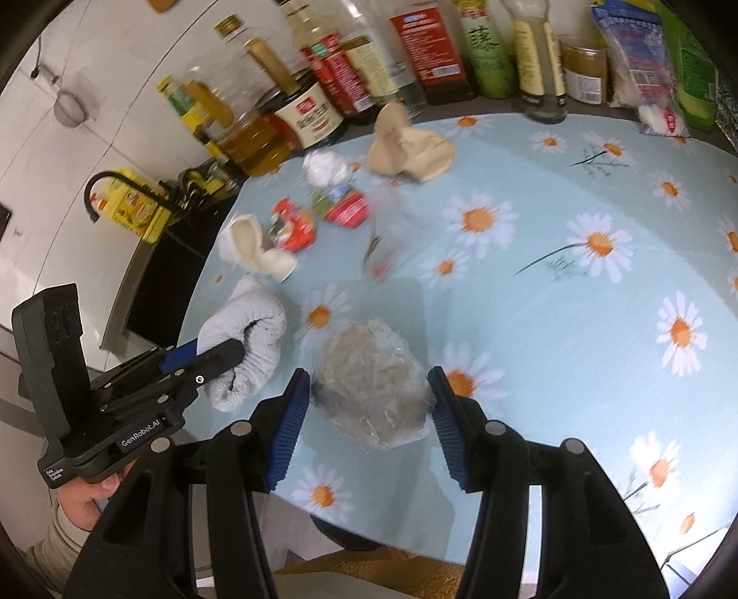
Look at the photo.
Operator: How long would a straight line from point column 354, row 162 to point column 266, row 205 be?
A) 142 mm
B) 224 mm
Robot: A)
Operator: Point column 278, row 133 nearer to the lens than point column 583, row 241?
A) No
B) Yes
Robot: A)
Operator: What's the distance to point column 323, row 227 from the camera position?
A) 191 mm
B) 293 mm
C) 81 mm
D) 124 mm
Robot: B)
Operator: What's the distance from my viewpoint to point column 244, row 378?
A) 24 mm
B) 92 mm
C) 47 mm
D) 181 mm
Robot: D)
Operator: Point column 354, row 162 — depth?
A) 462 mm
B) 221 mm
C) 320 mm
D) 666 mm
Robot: C)
